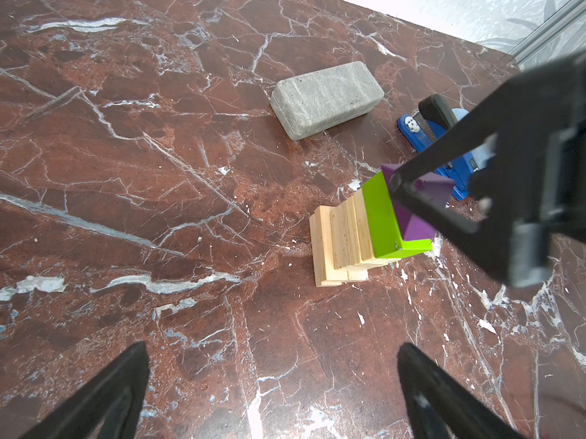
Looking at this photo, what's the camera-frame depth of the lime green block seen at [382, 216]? ~19.7 centimeters.
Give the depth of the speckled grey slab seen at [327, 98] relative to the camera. ~32.3 centimeters.
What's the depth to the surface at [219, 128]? ~29.1 centimeters.
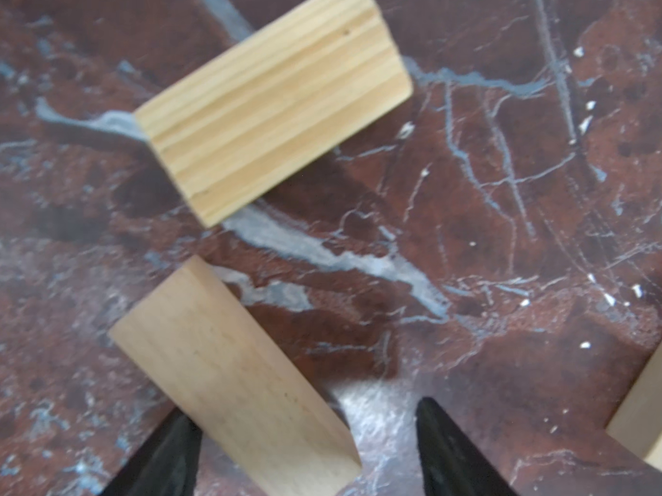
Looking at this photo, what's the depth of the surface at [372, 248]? ~10.0 centimeters.
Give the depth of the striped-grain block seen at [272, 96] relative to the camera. ~7.4 centimeters.
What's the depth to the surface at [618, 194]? ~11.4 centimeters.
